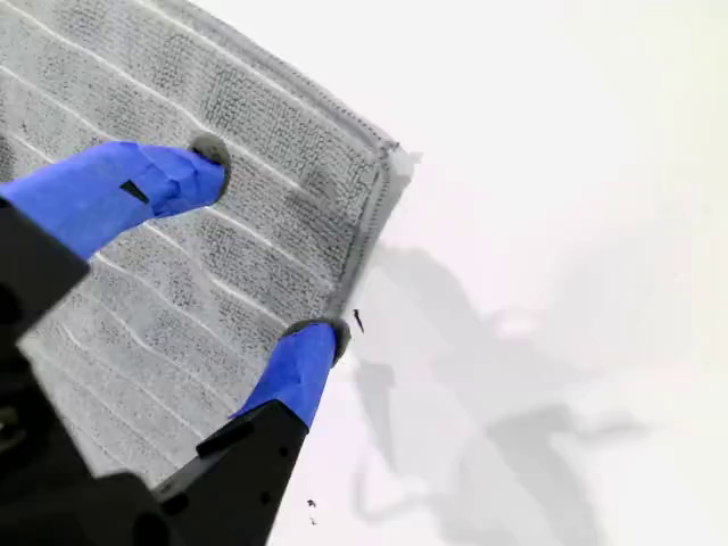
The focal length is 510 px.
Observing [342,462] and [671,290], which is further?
[342,462]

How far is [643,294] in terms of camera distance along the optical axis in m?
0.14

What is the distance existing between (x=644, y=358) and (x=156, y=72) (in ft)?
0.56

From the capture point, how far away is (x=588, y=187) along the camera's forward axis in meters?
0.14

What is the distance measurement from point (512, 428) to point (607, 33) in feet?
0.38

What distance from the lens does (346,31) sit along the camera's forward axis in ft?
0.48

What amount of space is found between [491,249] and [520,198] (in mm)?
17

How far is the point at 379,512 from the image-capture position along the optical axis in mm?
209

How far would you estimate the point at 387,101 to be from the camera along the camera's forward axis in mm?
147

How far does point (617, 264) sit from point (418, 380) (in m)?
0.07

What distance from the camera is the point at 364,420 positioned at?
0.643 feet

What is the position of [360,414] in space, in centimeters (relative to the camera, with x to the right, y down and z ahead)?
(-0.3, 5.4, 19.6)

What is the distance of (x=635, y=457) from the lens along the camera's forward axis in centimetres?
15.5

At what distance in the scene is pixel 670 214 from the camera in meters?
0.13

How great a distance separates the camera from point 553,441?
0.537 feet

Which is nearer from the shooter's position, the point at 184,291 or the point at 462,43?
the point at 462,43

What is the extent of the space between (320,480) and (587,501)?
0.11 meters

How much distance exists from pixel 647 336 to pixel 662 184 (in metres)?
0.04

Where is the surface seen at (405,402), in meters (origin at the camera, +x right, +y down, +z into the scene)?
(0.013, 0.046, 0.181)

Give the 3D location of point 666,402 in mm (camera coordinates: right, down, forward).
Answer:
(84, 37, 146)
